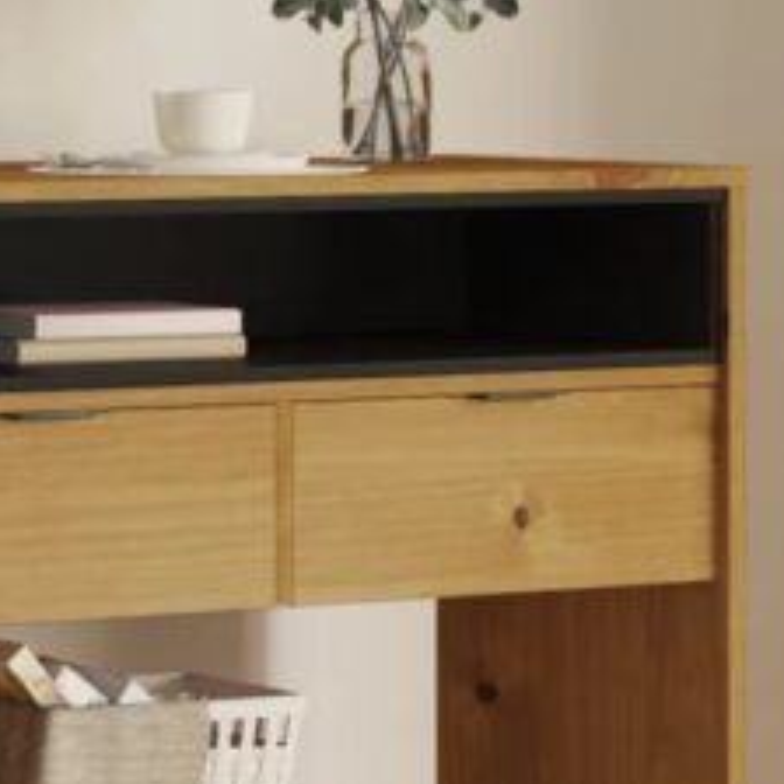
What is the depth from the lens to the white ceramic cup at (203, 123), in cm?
562.9
